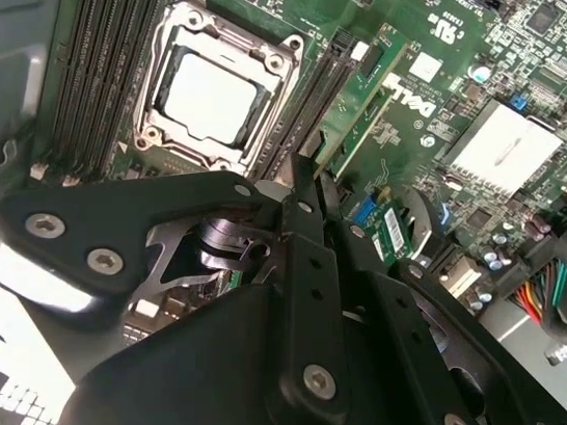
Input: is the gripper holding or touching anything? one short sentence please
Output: i can't tell for sure, because the black fingers hide whatever might be at their tips.
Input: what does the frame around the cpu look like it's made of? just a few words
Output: shiny silver metal
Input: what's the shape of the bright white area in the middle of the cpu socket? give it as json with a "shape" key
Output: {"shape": "roughly square"}
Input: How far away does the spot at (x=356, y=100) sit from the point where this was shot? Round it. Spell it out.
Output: nine inches
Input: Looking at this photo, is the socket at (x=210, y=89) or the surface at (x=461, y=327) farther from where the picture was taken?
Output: the socket at (x=210, y=89)
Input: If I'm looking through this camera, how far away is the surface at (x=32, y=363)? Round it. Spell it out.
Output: three inches
